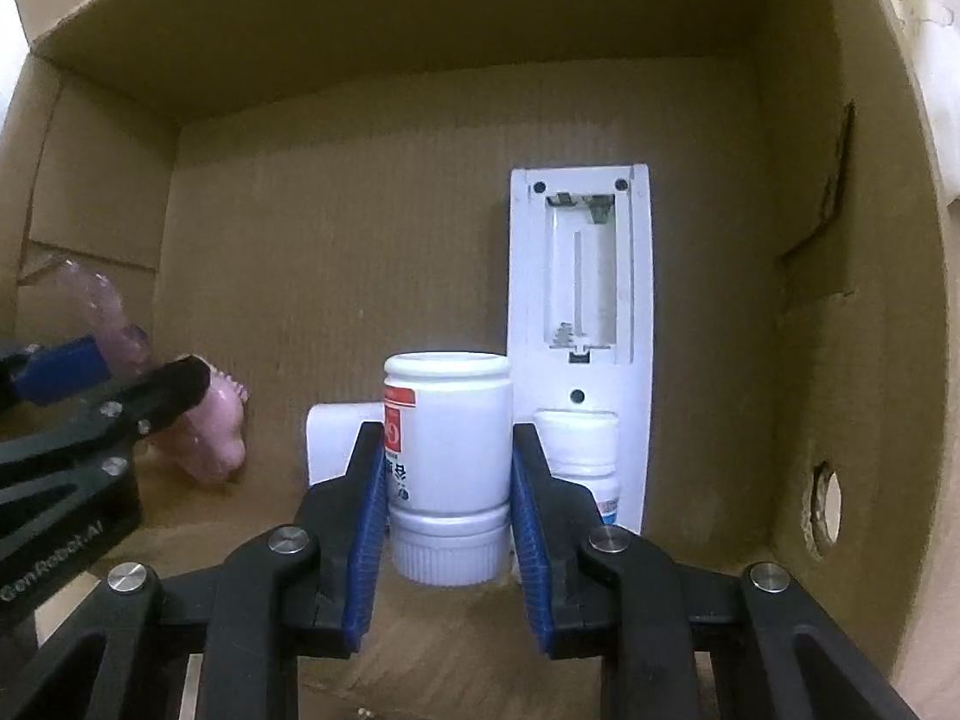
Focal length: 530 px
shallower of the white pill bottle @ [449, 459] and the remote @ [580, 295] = The white pill bottle
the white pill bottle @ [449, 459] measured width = 2.4cm
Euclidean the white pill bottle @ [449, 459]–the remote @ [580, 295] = 7.9cm
